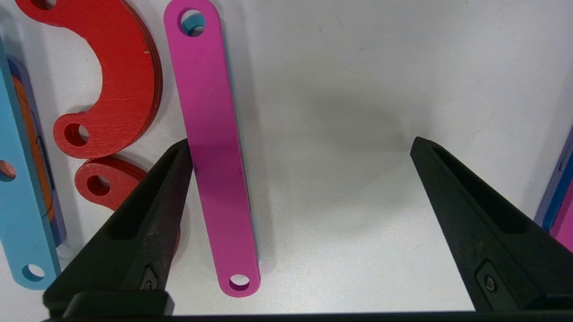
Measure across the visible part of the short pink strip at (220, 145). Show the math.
True size ≈ 2.0 cm
Edges: (190, 152), (239, 142)
Apparent size = √((239 − 190)² + (152 − 142)²) = 50 px
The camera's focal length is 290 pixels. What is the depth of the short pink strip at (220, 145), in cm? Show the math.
Distance from the camera = focal length × true size / apparent size = 290 × 2.0 / 50 = 11.6 cm
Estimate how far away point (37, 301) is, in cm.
15.1
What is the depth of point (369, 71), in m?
0.118
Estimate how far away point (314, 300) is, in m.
0.153
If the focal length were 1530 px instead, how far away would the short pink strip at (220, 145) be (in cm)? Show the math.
Distance from the camera = focal length × true size / apparent size = 1530 × 2.0 / 50 = 61.2 cm
